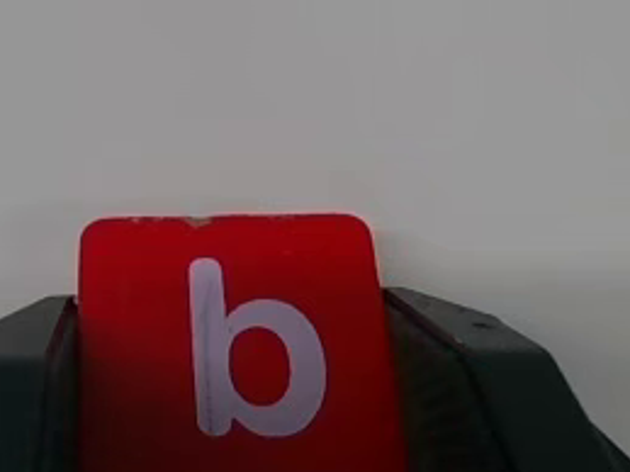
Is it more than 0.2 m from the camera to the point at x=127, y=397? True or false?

false

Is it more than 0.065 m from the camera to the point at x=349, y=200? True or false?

true

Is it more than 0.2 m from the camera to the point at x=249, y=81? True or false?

false

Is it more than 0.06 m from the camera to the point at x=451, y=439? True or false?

true

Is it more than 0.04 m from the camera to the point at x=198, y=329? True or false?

true

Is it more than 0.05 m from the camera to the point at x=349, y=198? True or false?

true

